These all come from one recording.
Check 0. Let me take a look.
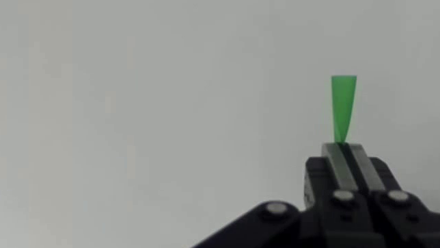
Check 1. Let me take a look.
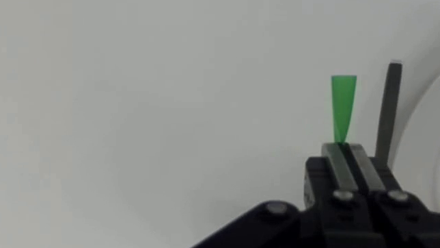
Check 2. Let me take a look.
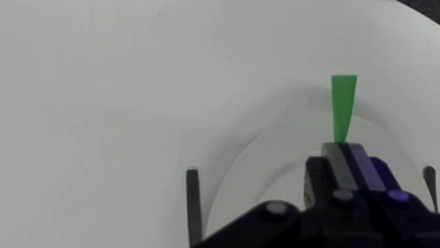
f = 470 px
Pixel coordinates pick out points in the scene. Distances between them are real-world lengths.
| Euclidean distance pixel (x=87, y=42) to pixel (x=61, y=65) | 0.03 metres |
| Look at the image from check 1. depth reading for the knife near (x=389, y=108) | 0.37 metres |
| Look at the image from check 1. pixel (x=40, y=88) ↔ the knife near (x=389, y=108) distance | 0.27 metres |
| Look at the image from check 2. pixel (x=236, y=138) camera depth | 0.44 metres |
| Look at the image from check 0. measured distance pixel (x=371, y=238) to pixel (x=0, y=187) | 0.28 metres |
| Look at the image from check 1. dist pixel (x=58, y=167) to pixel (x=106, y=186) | 0.04 metres |
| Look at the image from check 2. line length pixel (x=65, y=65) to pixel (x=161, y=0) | 0.10 metres |
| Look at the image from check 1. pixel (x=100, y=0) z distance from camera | 0.34 metres |
